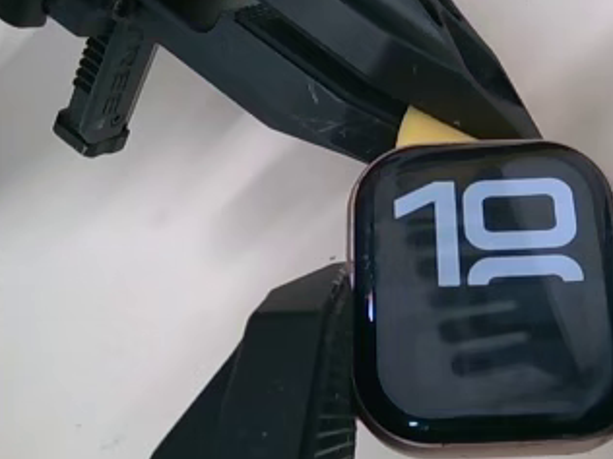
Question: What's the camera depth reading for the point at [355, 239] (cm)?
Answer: 9.7

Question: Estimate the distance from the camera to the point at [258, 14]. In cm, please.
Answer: 11.7

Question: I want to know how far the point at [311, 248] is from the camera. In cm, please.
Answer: 18.7

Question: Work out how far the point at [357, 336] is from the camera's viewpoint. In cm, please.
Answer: 9.2

